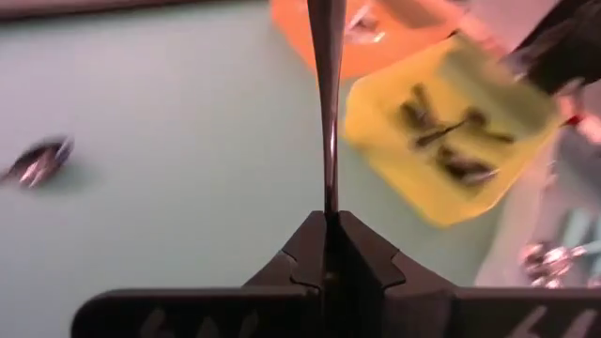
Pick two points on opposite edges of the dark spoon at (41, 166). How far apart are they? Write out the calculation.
True span ≈ 3.5 cm
Edges: (25, 150), (51, 176)
Apparent span = √((51 − 25)² + (176 − 150)²) = 37 px
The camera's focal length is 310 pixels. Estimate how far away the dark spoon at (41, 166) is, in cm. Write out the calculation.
Depth = focal length × true span / apparent span = 310 × 3.5 / 37 = 29.3 cm
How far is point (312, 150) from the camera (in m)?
0.352
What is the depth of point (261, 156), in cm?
33.3
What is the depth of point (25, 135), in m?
0.289
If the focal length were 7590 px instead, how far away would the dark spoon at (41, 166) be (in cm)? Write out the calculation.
Depth = focal length × true span / apparent span = 7590 × 3.5 / 37 = 718.0 cm
